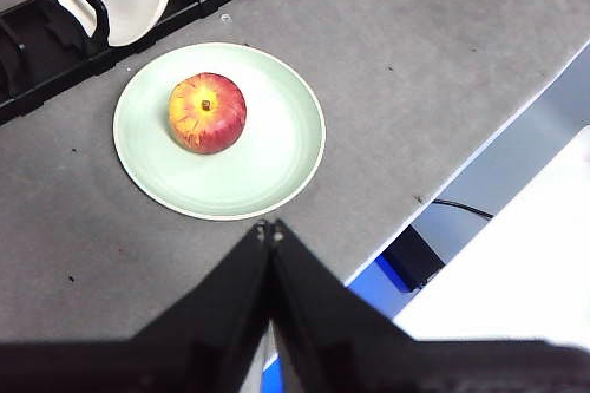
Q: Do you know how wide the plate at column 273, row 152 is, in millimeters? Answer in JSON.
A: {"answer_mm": 200}
